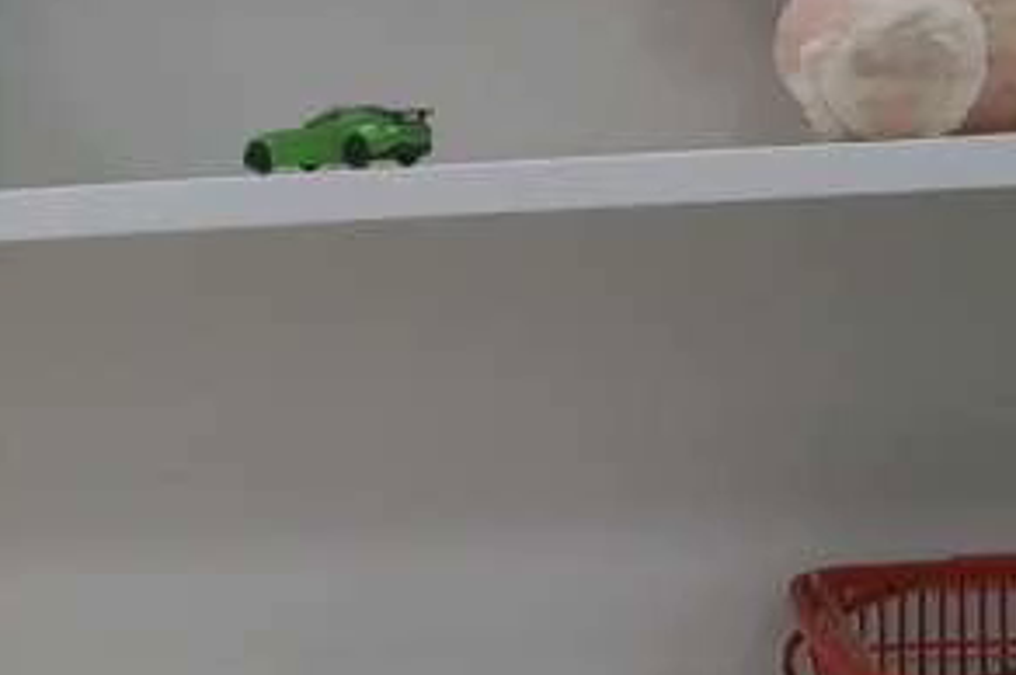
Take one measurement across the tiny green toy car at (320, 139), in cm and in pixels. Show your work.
Actual span ≈ 7.6 cm
Opposite edges: (251, 143), (432, 135)
Apparent span = √((432 - 251)² + (143 - 135)²) = 181 px
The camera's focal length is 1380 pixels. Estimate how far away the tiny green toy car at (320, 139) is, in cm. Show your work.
Depth = focal length · actual span / apparent span = 1380 · 7.6 / 181 = 57.9 cm
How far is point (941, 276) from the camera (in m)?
0.72
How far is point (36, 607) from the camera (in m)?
0.79
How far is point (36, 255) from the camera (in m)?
0.75
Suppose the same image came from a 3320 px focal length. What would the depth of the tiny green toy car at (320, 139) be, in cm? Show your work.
Depth = focal length · actual span / apparent span = 3320 · 7.6 / 181 = 139.4 cm
